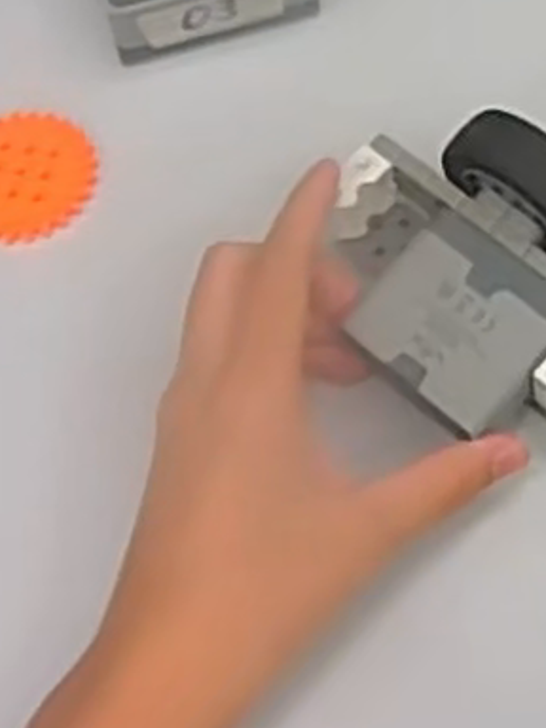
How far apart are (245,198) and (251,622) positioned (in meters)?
0.152

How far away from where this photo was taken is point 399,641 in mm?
403

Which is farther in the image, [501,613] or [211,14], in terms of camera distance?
[211,14]

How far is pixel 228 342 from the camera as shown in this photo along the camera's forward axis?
37.9 centimetres

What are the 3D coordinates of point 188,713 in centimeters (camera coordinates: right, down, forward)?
(-2.0, 8.5, 35.0)

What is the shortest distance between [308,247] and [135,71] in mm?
132

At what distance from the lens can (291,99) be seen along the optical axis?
0.462 m

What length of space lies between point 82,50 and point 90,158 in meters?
0.046

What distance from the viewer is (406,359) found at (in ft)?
1.288

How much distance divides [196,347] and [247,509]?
0.051m

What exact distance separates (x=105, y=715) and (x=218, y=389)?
85 millimetres

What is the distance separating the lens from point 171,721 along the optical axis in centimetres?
34.8

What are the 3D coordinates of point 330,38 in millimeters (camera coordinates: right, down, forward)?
(20, -117, 472)

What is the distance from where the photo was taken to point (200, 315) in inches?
15.31

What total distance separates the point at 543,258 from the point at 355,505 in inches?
3.70

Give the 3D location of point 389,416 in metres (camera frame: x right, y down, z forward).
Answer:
(0.037, 0.016, 0.424)

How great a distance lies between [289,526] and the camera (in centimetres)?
36.3

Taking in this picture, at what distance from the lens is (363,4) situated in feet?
1.566

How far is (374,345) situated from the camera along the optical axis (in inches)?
15.65
